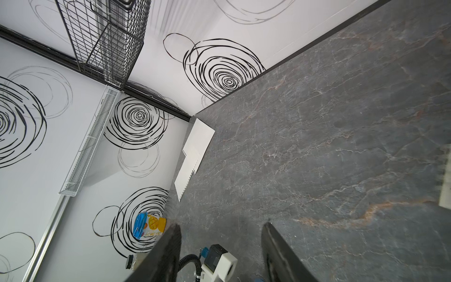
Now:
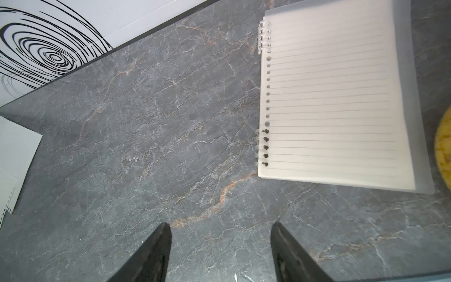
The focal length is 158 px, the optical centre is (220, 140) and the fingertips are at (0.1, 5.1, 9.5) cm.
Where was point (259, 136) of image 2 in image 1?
[447, 154]
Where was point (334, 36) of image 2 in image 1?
out of view
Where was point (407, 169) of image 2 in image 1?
out of view
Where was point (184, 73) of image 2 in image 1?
[333, 83]
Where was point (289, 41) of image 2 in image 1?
out of view
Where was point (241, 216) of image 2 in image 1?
[397, 246]
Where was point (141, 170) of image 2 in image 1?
[278, 165]
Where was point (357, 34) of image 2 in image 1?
out of view
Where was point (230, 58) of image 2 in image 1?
[405, 60]
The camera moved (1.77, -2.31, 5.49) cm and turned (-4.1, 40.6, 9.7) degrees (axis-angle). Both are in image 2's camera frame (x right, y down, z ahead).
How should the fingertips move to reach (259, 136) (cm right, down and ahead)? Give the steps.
Match in image 1: (447, 154)
Lens distortion: small
Corrected for the turn = (447, 154) rotated by (4.1, -40.6, -9.7) degrees = (260, 123)
Shift in y = 123 − 136 = -13 px
Pixels from centre = 123 − 140 = -17 px
Depth = (focal length × move down − pixels from centre × move ahead) / shift = (158 × (-2.31) − (-17) × 5.49) / (-13) = (-364.98 − (-93.33)) / (-13) = -271.65 / (-13) = 20.9 cm
Right of the camera = (x − centre x) × depth / focal length = (259 − 220) × 20.9 / 158 = 5.2 cm
Down from the camera = (y − centre y) × depth / focal length = (136 − 140) × 20.9 / 158 = -0.5 cm
From the fingertips = (right, down, depth) − fingertips = (5.2, -0.5, 20.9) − (0.1, 5.1, 9.5) = (5.1, -5.6, 11.4) cm
Between the fingers? no
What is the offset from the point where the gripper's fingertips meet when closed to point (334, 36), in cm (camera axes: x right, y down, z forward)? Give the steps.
Match in image 1: out of view, so can't triangulate
Estimated depth ≈ 19.1 cm
Right of the camera ≈ 13.8 cm
Down from the camera ≈ -11.7 cm
From the fingertips = (right, down, depth) − fingertips = (13.8, -11.7, 19.1) − (0.1, 5.1, 9.5) = (13.7, -16.8, 9.6) cm
Between the fingers? no
